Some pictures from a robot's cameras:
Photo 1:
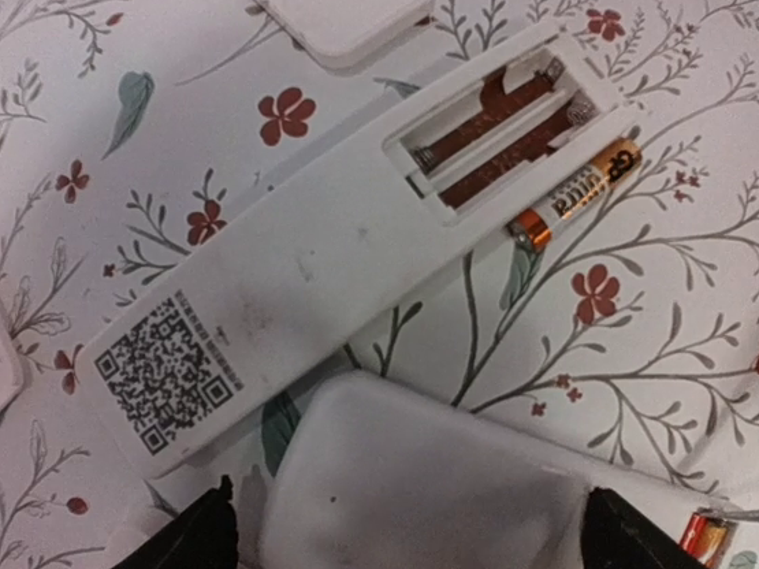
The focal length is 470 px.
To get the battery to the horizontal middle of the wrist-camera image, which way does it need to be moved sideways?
Left

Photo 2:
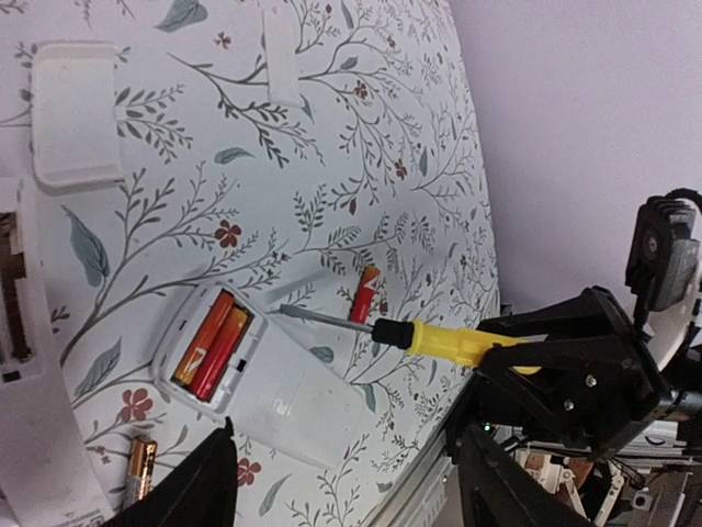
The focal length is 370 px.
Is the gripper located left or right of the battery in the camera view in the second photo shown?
Right

